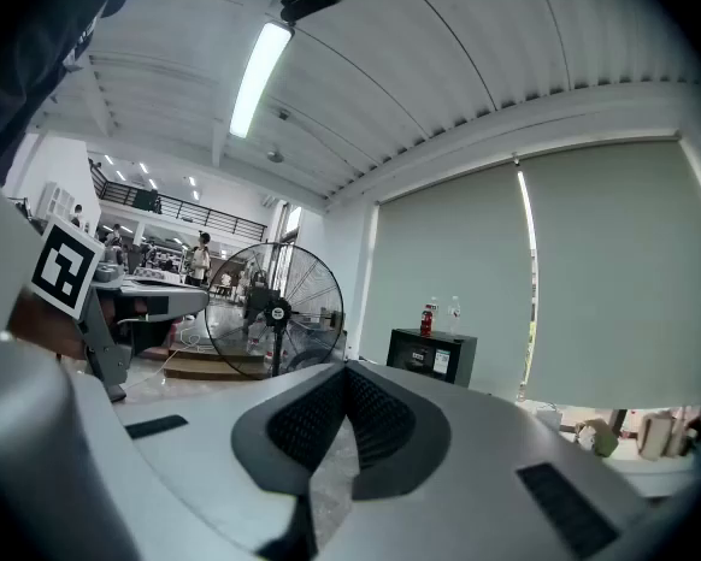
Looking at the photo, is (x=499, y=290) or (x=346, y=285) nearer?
(x=499, y=290)

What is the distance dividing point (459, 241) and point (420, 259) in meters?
0.435

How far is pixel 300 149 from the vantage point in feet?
6.618

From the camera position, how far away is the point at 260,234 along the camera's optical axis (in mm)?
7450

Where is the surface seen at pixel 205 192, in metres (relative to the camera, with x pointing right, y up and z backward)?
(-5.854, 3.557, -5.753)

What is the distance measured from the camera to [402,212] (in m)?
2.145

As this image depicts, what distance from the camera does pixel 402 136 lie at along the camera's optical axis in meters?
1.632

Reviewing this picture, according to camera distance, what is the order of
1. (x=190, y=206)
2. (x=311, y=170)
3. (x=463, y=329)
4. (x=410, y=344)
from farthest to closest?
(x=190, y=206)
(x=311, y=170)
(x=463, y=329)
(x=410, y=344)

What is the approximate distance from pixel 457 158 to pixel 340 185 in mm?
1832

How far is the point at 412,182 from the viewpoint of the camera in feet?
6.367

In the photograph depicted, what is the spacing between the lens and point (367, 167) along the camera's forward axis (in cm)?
224.8

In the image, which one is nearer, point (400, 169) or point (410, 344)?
point (410, 344)

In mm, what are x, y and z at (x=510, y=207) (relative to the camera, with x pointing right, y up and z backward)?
(1347, 606, -1191)

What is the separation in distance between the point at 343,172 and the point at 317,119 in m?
0.936

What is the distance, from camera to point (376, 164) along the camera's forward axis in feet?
7.090

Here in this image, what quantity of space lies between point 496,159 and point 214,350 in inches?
152.85

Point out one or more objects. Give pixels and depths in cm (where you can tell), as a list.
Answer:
- red bottle (425,320): 101.1 cm
- round wire-caged fan (275,313)

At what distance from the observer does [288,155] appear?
2.140m
